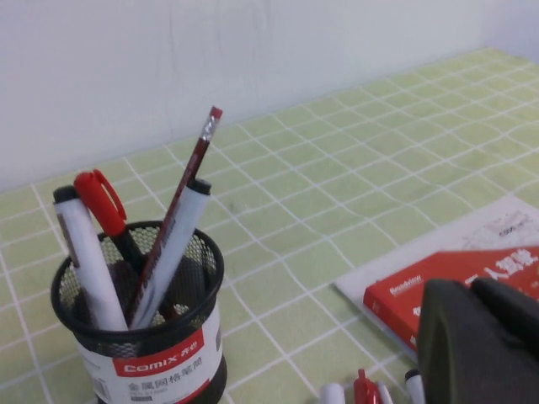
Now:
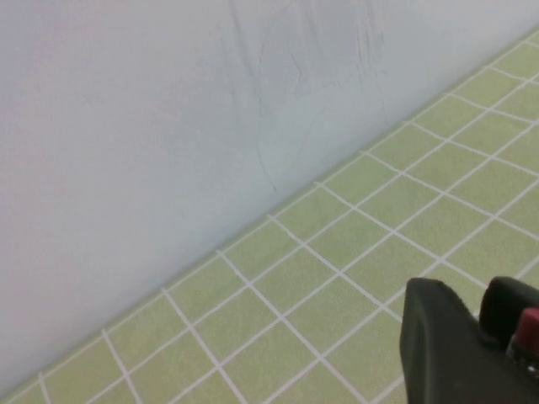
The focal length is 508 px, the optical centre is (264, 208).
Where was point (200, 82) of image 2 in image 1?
[137, 40]
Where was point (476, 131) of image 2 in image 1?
[306, 127]
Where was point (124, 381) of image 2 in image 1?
[39, 210]
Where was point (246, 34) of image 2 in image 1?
[174, 20]
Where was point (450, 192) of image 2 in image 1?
[277, 154]
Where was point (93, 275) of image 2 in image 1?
[33, 145]
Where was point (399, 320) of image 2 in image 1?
[219, 206]
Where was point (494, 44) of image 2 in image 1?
[342, 82]
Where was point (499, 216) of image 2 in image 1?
[296, 170]
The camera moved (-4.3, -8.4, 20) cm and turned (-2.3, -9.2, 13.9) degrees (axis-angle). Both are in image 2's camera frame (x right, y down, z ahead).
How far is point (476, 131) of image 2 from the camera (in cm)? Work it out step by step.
Same point in image 1: (306, 127)
Lens distortion: small
Without the rotation = (306, 127) rotated by (2.3, 9.2, -13.9) degrees = (366, 86)
Disparity in x = 366 - 476 = -110 px
Pixels from centre = 366 - 264 = 102 px
Depth = (focal length * move right - pixels from centre * move ahead) / disparity = (508 * (-4.3) - 102 * 20) / (-110) = (-2184.4 - 2040) / (-110) = -4224.4 / (-110) = 38.4 cm
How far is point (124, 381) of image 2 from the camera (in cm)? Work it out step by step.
Same point in image 1: (39, 210)
Lens distortion: small
Without the rotation = (39, 210) rotated by (2.3, 9.2, -13.9) degrees = (134, 232)
Disparity in y = 232 - 381 = -149 px
Pixels from centre = 232 - 208 = 24 px
Depth = (focal length * move down - pixels from centre * move ahead) / disparity = (508 * (-8.4) - 24 * 20) / (-149) = (-4267.2 - 480) / (-149) = -4747.2 / (-149) = 31.9 cm
